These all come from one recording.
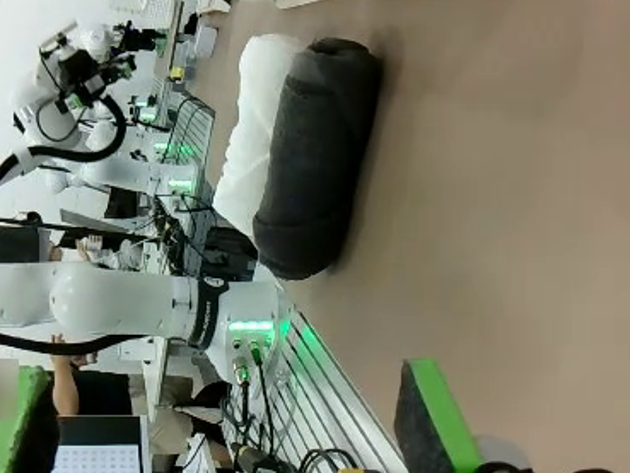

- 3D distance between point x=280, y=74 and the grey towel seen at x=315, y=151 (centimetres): 16.2
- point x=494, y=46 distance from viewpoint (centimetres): 37.4
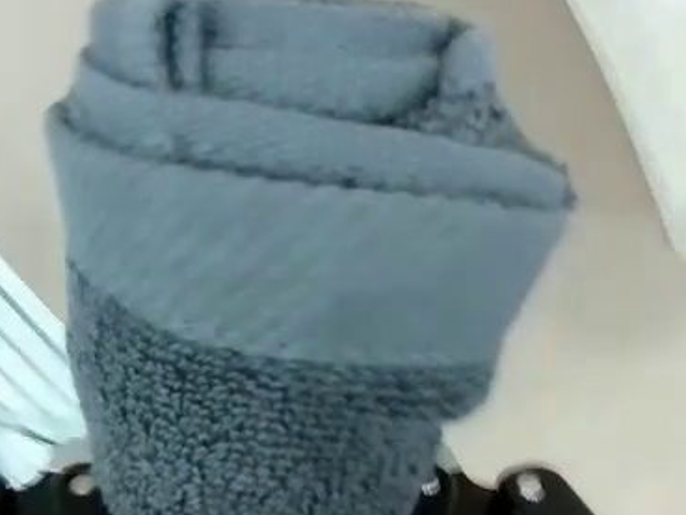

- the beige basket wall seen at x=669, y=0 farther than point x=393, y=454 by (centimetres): 12.5
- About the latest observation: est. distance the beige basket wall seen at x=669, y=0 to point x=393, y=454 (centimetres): 20.5
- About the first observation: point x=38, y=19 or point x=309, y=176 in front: point x=309, y=176
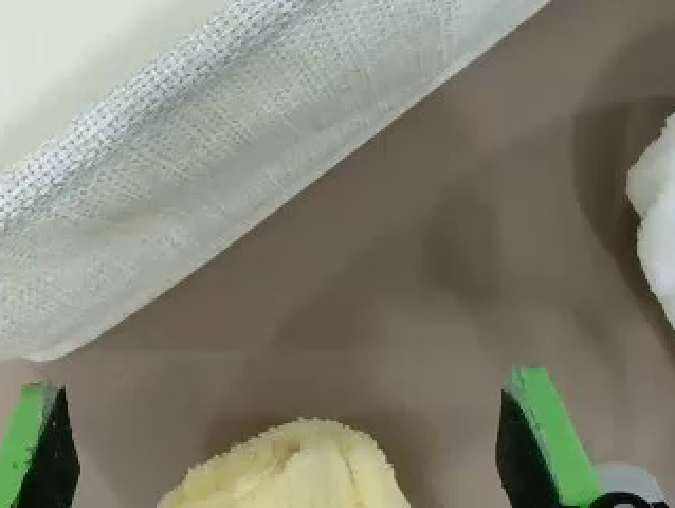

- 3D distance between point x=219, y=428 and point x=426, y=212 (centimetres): 9.7
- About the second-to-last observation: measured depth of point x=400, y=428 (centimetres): 8.6
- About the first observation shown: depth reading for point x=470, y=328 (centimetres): 36.8
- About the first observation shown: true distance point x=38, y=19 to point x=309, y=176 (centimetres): 394.4
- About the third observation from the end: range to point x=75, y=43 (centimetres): 100.3
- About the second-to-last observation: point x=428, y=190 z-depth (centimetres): 7.5
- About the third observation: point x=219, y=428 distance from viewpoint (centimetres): 24.6
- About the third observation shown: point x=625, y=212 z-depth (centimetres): 24.0
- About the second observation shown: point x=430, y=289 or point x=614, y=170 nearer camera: point x=430, y=289
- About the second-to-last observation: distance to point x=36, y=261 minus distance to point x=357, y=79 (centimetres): 25.0
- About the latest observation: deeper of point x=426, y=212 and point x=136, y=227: point x=426, y=212
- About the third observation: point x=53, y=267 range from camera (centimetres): 14.7
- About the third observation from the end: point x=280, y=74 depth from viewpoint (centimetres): 63.1
